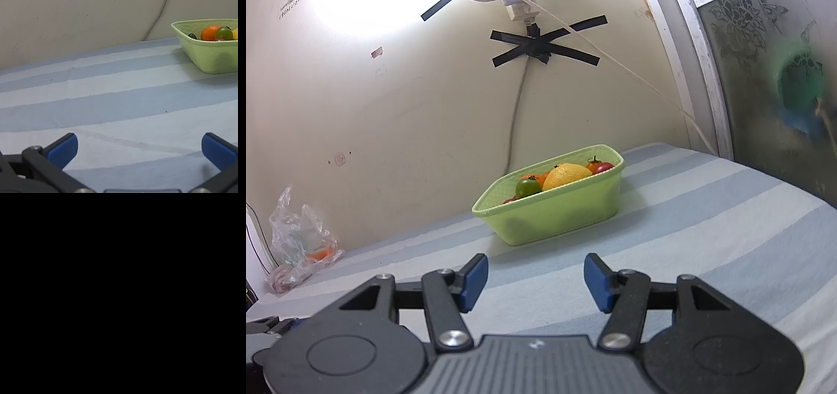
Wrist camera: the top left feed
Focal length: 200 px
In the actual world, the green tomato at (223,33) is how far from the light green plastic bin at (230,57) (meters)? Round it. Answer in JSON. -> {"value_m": 0.04}
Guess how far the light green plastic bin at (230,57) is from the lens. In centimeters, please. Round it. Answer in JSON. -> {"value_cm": 24}
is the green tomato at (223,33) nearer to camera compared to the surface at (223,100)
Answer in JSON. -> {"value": false}
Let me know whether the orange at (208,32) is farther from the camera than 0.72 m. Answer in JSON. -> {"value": false}
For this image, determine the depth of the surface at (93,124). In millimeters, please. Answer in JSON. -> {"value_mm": 221}
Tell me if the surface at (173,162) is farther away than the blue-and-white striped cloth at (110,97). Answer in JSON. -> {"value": false}
